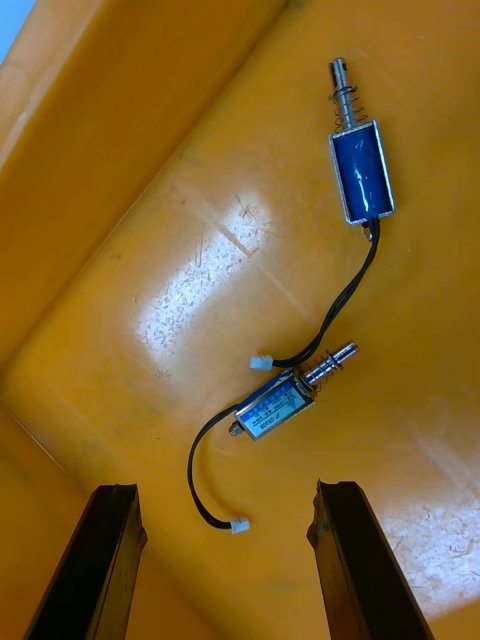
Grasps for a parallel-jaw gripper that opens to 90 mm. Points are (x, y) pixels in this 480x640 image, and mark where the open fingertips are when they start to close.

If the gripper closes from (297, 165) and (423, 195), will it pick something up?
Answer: Yes

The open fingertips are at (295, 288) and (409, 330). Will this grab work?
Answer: No

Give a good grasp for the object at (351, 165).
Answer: [[299, 197], [426, 190]]

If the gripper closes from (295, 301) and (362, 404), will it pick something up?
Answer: No

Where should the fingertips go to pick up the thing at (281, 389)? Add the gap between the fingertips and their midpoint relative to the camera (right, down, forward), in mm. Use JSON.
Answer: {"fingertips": [[245, 327], [315, 425]], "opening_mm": 49, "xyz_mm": [20, 27, 158]}

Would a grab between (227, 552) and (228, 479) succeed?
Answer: Yes

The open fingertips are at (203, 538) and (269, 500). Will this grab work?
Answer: No

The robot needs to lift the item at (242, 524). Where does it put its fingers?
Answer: [[215, 539], [227, 490]]

